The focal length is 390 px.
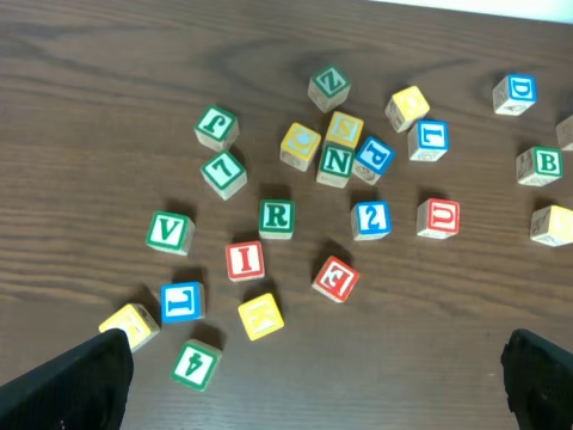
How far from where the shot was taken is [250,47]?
0.418 m

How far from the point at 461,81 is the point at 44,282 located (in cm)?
46.1

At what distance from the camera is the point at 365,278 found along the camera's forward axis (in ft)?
1.191

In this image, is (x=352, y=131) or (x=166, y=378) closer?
(x=166, y=378)

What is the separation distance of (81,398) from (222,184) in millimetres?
275

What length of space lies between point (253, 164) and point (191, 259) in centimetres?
10.9

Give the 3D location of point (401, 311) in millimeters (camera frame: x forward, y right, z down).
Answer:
(357, 108, 90)

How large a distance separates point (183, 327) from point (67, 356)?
280mm

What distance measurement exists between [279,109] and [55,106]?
21.9 centimetres

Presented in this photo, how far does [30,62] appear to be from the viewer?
40.4cm

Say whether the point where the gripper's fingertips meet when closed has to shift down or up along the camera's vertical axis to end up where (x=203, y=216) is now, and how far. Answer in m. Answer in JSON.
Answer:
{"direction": "up", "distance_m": 0.032}

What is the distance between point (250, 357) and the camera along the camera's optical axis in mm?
343

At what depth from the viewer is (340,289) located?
1.083 feet

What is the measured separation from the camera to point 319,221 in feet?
1.228

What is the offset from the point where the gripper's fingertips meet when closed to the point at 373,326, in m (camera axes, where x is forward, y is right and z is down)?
(0.257, 0.074, 0.069)

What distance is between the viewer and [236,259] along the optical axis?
1.093 ft

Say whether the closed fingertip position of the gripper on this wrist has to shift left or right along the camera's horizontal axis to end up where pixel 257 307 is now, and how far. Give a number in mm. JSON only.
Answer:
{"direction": "left", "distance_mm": 30}

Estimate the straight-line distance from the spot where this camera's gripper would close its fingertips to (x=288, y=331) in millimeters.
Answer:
264

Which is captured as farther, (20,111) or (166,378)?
(20,111)

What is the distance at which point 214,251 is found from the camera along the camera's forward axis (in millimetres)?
364

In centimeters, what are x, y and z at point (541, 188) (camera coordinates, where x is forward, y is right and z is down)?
(39.1, 27.1, -2.9)

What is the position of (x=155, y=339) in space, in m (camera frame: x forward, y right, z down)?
(0.344, -0.112, 0.108)

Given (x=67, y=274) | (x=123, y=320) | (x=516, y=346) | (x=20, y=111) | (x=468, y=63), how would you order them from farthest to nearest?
(x=468, y=63) > (x=20, y=111) > (x=67, y=274) > (x=123, y=320) > (x=516, y=346)

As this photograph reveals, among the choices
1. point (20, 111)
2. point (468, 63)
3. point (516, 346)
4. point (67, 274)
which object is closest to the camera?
point (516, 346)

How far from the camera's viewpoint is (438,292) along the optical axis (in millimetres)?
362

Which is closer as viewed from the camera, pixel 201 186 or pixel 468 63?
pixel 201 186

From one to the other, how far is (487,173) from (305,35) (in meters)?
0.247
